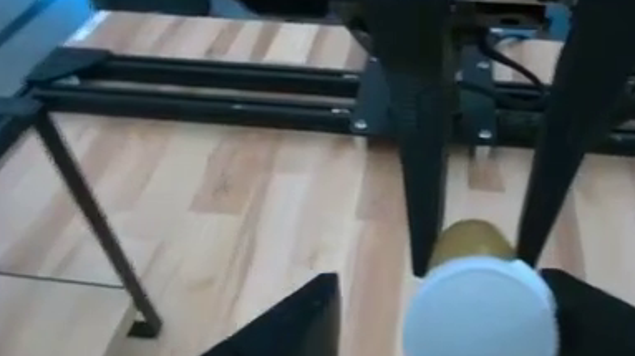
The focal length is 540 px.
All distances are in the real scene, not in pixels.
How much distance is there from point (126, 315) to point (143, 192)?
0.152 meters

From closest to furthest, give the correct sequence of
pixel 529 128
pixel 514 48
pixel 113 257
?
pixel 113 257
pixel 529 128
pixel 514 48

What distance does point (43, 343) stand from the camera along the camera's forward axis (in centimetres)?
31.3

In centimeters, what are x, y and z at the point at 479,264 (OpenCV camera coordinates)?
(2.7, 1.5, 8.7)

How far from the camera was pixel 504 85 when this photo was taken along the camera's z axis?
0.494m

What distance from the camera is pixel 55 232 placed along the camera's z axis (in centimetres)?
43.5

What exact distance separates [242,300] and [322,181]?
0.409 ft

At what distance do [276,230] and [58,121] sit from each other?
25.8 cm

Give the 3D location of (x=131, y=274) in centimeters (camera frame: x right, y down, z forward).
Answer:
(-10.5, 5.5, 32.0)

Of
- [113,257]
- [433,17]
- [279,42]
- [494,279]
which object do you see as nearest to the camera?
[494,279]

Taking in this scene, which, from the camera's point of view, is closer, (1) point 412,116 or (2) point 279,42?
(1) point 412,116

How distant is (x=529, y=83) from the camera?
0.493m

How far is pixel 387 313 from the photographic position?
356mm

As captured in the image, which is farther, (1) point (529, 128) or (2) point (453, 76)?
(1) point (529, 128)

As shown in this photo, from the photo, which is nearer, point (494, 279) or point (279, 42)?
point (494, 279)

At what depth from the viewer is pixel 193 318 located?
0.368 meters

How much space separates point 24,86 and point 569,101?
544 mm

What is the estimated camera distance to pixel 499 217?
407mm

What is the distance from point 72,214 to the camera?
0.448 metres

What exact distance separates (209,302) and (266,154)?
0.495ft

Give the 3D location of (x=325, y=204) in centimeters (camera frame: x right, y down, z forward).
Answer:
(0.8, 2.2, 43.2)

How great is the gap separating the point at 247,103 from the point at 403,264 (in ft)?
0.740

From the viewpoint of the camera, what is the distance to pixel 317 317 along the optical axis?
83 mm
